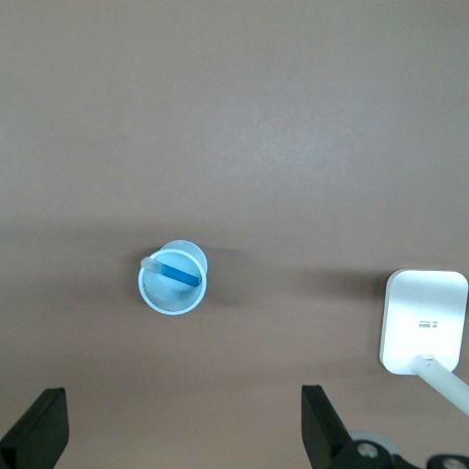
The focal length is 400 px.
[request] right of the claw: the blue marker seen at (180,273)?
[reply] nope
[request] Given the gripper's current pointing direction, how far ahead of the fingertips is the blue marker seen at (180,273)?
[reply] 42.4 cm more.
